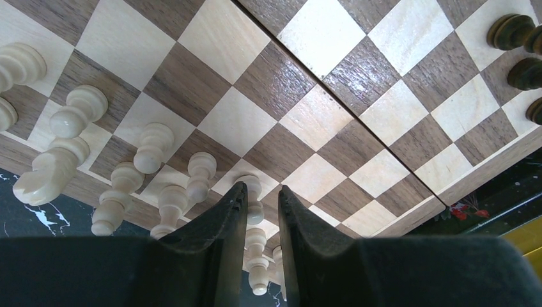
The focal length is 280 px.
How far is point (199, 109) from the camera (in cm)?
13.7
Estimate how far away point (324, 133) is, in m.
0.152
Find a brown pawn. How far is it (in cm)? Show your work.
Location: (525, 73)
Opposite edges: (524, 59), (524, 89)
Span in pixels = 89 − 59 = 30 px
True span ≈ 1.5 cm
Distance from the camera = focal length × true span ÷ span in pixels = 280 × 1.5 ÷ 30 = 14.0 cm
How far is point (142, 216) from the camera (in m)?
0.176
